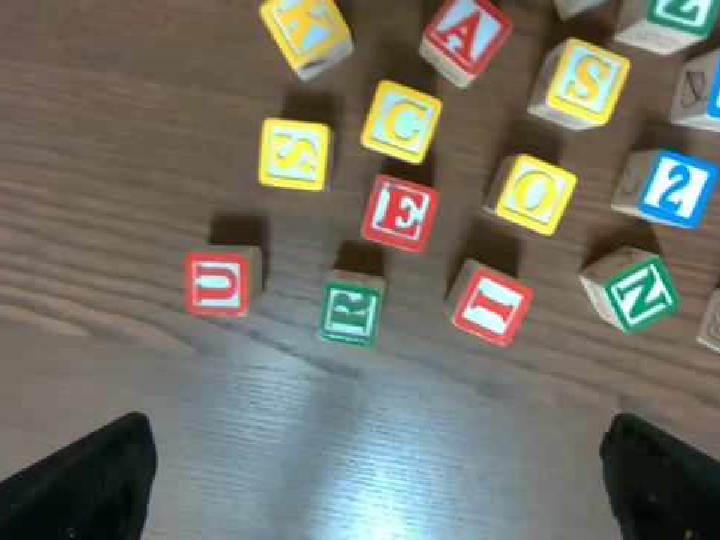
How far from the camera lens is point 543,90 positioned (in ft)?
0.730

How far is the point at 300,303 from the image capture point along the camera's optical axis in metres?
0.267

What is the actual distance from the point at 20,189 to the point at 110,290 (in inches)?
2.76

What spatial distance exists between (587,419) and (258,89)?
254 mm

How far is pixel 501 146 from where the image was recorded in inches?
9.73

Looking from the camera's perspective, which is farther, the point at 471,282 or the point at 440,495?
the point at 440,495

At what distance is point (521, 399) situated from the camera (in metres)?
0.272

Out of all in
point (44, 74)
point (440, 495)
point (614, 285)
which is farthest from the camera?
point (440, 495)

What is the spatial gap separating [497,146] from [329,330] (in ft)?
0.414

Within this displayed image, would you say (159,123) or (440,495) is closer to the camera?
(159,123)

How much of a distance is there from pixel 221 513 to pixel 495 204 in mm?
240

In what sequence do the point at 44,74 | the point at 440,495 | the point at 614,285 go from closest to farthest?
the point at 614,285, the point at 44,74, the point at 440,495

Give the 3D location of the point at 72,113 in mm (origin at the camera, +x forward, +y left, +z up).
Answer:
(254, 148, 81)

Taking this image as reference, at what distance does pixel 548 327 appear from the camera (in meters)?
0.264

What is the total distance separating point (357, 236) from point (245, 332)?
82 millimetres

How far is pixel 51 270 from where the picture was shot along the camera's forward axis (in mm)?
270

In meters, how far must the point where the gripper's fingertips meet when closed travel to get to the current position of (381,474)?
0.208

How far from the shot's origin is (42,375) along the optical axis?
0.927 feet

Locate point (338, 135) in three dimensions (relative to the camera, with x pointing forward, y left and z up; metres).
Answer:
(0.250, 0.011, 0.069)

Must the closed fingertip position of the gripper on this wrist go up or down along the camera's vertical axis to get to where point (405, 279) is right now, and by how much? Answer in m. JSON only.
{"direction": "up", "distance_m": 0.029}

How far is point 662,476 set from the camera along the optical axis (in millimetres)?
75

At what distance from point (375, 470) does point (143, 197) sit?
0.657 feet

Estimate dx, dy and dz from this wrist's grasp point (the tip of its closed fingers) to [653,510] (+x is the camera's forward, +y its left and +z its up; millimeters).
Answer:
(-16, -47, -6)

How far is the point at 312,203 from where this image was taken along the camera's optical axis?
0.843 ft

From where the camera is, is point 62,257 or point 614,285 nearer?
point 614,285

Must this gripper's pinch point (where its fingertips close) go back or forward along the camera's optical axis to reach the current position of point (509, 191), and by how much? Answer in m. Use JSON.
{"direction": "forward", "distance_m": 0.127}

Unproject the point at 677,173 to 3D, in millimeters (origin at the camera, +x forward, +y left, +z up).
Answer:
(217, -145, 44)
